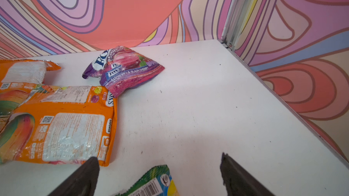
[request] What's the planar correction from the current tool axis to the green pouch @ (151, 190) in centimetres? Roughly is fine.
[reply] left: 0, down: 6
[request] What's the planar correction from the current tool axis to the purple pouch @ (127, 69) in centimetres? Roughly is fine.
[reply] left: 5, up: 1
